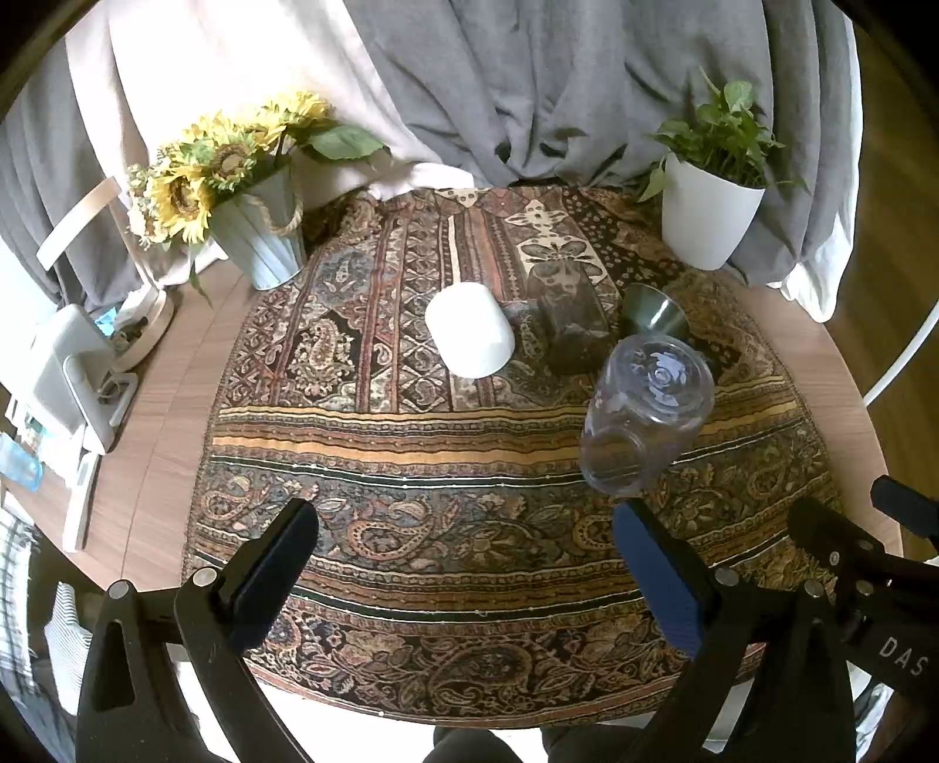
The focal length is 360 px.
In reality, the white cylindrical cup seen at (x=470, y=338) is 2.4 in wide.
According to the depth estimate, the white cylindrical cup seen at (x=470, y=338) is 11.2 in from the camera.
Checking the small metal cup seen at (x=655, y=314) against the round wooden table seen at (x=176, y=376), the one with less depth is the small metal cup.
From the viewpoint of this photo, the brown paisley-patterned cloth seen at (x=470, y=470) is 11.0 in away.
